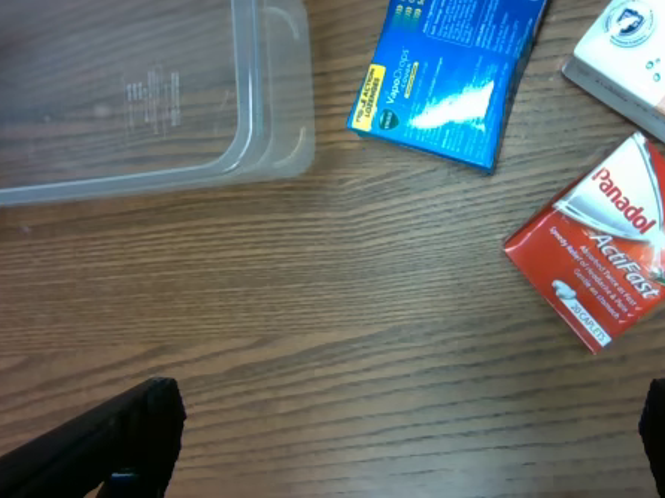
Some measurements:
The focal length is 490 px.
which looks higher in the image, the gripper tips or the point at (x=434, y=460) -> In the image, the gripper tips appear higher than the point at (x=434, y=460).
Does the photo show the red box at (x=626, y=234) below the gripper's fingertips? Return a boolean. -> False.
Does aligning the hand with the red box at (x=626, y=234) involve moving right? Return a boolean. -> True
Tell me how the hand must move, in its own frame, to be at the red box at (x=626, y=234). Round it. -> Move 11 cm right, 3 cm down and 14 cm forward.
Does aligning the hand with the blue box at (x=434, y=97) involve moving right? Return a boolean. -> True
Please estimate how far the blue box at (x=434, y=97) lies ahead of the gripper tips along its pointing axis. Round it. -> Around 18 cm forward.
